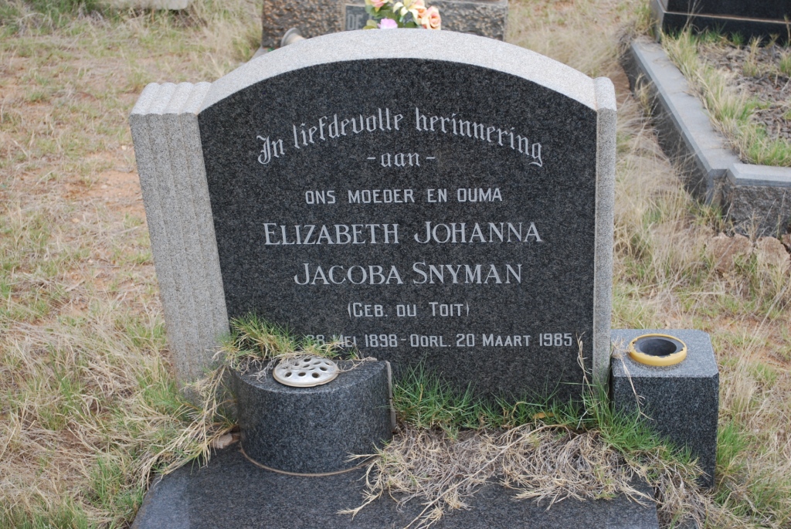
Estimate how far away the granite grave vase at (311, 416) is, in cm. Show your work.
Opposite edges: (238, 416), (390, 416)
Real size ≈ 25.1 cm
Size in the image = 390 − 238 = 152 px
Focal length ≈ 1320 px
Depth = focal length × real size / size in the image = 1320 × 25.1 / 152 = 218.0 cm
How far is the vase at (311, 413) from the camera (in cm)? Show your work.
Opposite edges: (238, 416), (390, 416)
Real size ≈ 25.1 cm
Size in the image = 390 − 238 = 152 px
Depth = focal length × real size / size in the image = 1320 × 25.1 / 152 = 218.0 cm
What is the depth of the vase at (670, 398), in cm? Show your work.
Opposite edges: (703, 331), (703, 485)
Real size ≈ 26.1 cm
Size in the image = 485 − 331 = 154 px
Depth = focal length × real size / size in the image = 1320 × 26.1 / 154 = 223.7 cm
